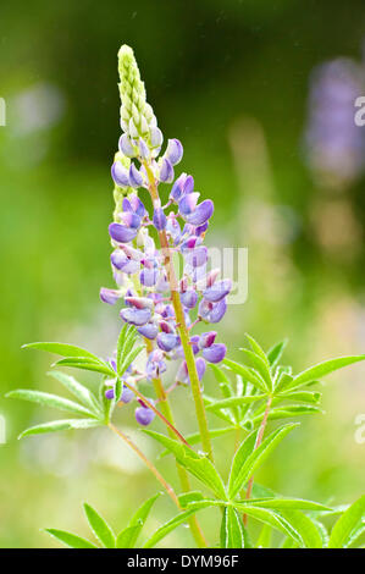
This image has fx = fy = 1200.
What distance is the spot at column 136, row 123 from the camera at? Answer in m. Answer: Roughly 0.643 metres from the viewpoint.
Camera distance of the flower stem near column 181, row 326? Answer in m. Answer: 0.625 metres, roughly.
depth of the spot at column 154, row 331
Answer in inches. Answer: Roughly 25.0 inches.
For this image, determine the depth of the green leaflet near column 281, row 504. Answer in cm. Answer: Looks like 60.9 centimetres.
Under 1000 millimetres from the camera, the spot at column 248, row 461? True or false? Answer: true
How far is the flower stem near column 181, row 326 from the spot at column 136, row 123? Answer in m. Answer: I'd say 0.112 metres.
